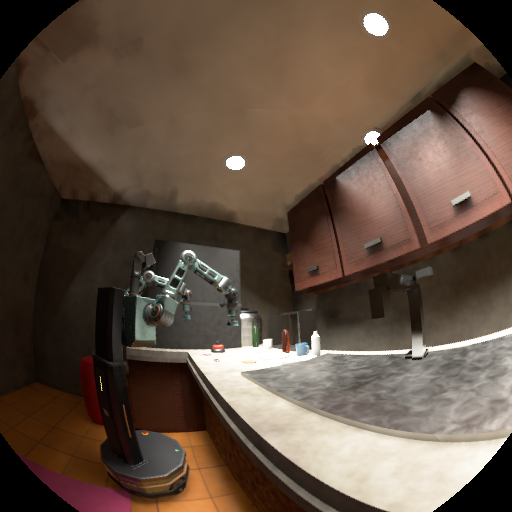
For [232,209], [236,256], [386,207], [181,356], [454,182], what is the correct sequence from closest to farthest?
[454,182], [386,207], [181,356], [236,256], [232,209]

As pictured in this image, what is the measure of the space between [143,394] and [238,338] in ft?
3.66

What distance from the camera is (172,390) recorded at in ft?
4.10

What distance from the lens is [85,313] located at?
1.50 metres

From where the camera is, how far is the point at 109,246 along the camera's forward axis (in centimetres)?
189.1

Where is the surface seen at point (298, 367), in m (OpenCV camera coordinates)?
(0.216, 0.567, 0.820)

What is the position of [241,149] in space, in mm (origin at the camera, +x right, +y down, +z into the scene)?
(-136, -1003, 1566)

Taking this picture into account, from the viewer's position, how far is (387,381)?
1.324ft

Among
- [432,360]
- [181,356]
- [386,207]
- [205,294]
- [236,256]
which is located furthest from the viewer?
[236,256]

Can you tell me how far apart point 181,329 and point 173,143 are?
1739mm

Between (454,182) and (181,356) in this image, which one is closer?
(454,182)

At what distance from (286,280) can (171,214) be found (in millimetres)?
2023

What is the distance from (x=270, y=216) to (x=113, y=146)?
2.26 metres

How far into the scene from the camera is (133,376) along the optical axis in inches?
44.81

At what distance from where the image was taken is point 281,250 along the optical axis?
3111mm

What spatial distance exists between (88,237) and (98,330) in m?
1.89

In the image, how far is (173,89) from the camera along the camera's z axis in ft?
2.94

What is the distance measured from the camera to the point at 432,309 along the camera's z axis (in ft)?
3.42

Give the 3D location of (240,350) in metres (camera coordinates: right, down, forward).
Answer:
(-0.140, 0.852, 1.539)

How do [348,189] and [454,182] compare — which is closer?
[454,182]

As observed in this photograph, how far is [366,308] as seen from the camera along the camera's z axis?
169.7 centimetres

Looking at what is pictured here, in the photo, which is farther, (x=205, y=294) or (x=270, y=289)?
(x=270, y=289)

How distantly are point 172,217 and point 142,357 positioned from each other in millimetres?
1866
